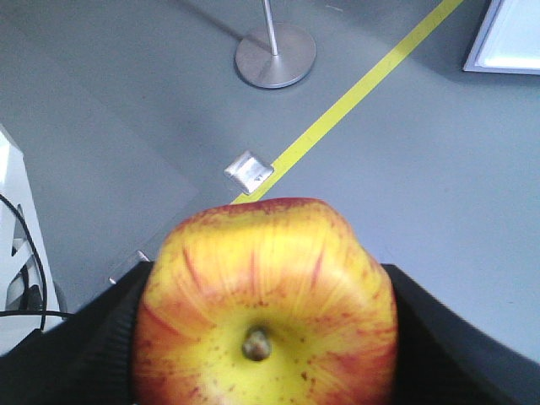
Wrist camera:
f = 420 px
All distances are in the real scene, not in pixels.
Measured point to point, the spot at [376, 96] and the spot at [380, 177] are 0.29 meters apart.
The depth of the spot at [191, 189] is 1.28 meters.
From the lens, the spot at [91, 130] is about 1.43 meters away.
